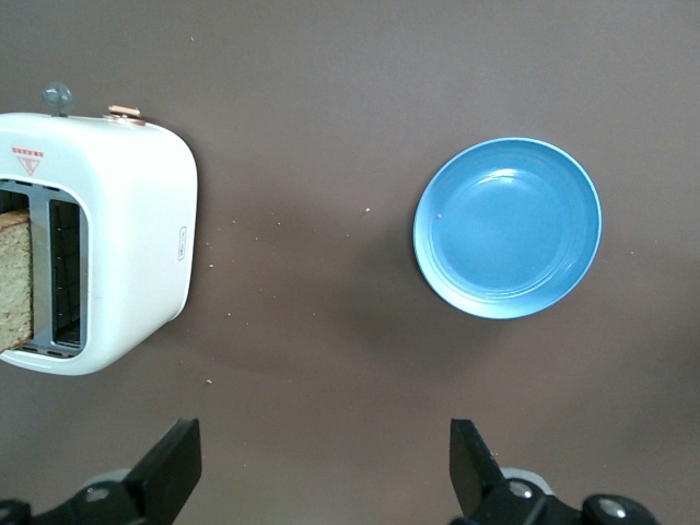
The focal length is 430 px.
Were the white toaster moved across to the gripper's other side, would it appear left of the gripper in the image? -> No
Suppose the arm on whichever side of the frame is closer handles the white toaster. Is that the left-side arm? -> Yes
